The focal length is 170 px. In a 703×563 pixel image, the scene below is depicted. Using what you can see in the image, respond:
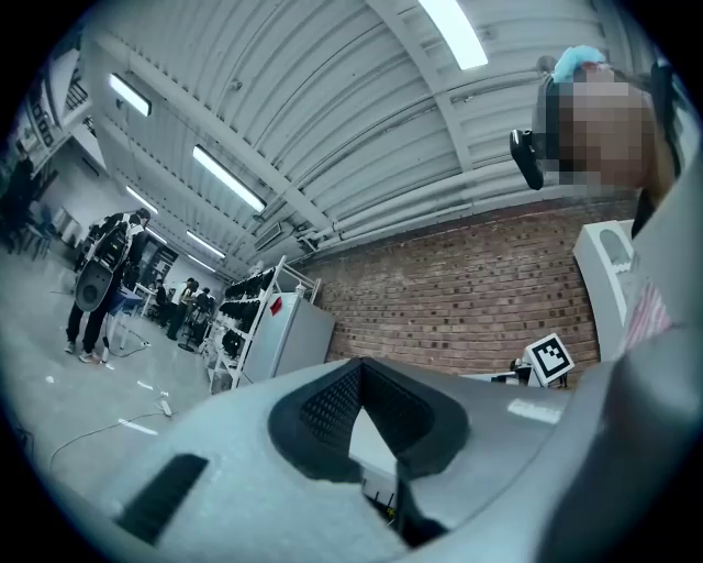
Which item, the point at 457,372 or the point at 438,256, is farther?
the point at 438,256

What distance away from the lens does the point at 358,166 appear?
1.653 metres

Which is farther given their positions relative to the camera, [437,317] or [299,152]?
[299,152]

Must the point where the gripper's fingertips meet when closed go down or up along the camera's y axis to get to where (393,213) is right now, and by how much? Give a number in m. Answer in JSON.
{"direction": "up", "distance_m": 0.762}

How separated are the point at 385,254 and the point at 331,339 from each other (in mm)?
1117

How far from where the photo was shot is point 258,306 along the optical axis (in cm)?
161.8

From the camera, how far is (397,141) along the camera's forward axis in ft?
4.352

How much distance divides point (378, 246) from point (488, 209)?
126.2 centimetres

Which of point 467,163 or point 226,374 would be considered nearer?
point 467,163

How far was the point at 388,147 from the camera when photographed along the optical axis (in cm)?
140.3

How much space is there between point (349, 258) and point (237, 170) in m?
2.119

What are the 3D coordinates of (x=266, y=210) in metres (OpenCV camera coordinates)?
(-1.457, -1.090, 2.397)

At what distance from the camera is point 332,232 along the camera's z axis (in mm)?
2095

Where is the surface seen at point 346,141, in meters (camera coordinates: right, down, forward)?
(-0.096, -1.375, 1.394)

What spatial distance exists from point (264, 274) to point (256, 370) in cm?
126.8

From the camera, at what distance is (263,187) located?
208.5 centimetres

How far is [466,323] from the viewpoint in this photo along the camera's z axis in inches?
40.23

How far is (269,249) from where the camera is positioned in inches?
117.82

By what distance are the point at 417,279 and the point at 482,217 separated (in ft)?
2.938

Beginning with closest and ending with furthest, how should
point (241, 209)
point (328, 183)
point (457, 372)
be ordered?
1. point (457, 372)
2. point (328, 183)
3. point (241, 209)

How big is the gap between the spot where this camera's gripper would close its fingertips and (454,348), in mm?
1192

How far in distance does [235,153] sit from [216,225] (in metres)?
2.443

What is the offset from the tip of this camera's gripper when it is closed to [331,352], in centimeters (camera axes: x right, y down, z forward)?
(-26.5, 72.3, 150.9)

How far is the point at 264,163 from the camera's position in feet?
5.427

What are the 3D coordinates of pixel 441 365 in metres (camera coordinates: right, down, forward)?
(0.584, 0.607, 0.990)

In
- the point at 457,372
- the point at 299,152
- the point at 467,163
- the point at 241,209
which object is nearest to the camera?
the point at 457,372

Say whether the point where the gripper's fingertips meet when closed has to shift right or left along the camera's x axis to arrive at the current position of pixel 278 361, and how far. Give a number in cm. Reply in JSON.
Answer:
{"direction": "left", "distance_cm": 61.3}
